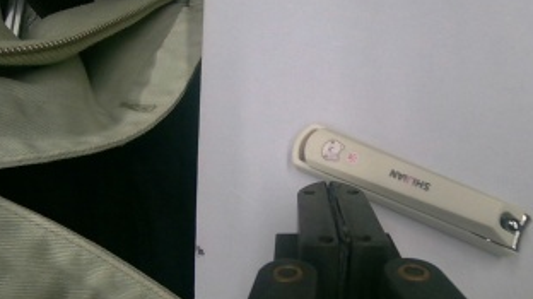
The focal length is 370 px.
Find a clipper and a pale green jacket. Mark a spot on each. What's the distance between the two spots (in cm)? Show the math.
Clipper: at (412, 190), depth ≈ 10.3 cm
Pale green jacket: at (43, 87), depth ≈ 18.0 cm
Difference across the image ≈ 16.3 cm
Depth difference = 18.0 − 10.3 = 7.7 cm
Straight-line distance = √(difference across the image² + depth difference²) = √(16.3² + 7.7²) = 18.0 cm
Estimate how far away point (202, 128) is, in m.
0.130
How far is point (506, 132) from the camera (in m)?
0.116
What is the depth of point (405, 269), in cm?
6.9
